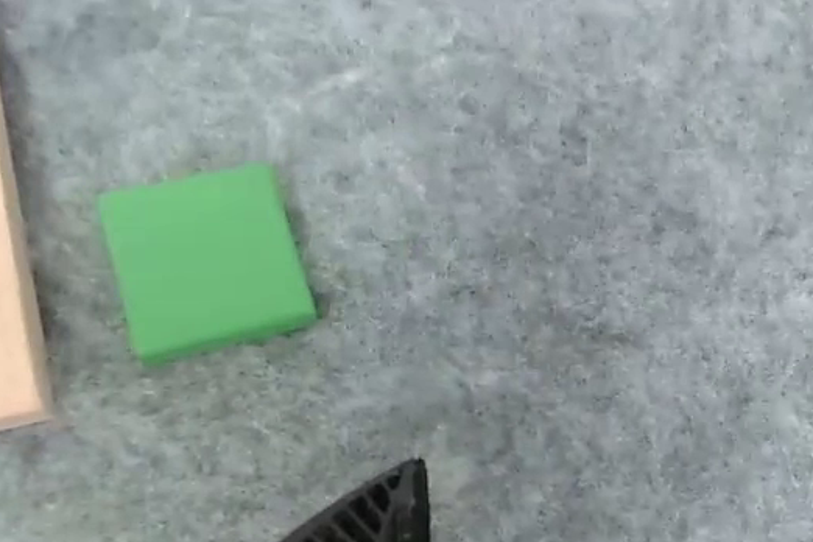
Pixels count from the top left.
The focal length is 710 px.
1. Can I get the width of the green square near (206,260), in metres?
0.035 metres
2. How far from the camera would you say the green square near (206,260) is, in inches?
The depth is 5.7 inches.
